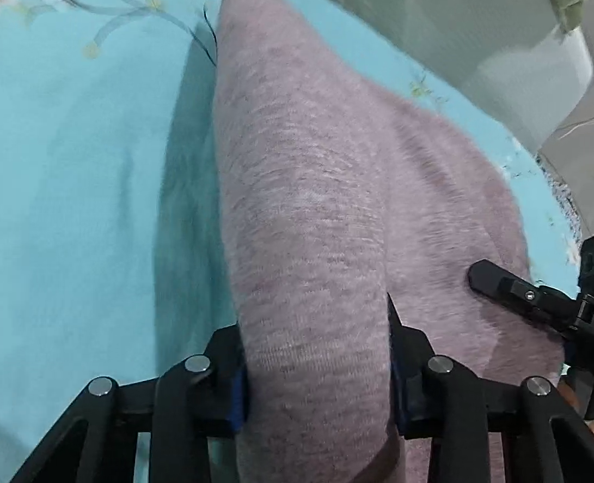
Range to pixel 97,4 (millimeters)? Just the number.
135
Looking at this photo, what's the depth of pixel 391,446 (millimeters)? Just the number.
74
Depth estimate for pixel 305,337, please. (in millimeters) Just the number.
79
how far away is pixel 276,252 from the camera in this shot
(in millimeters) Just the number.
87
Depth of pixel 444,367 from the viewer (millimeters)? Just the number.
74
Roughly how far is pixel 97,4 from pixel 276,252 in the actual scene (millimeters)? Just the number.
186
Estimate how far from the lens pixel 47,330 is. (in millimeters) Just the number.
80
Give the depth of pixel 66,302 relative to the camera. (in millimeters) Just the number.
88
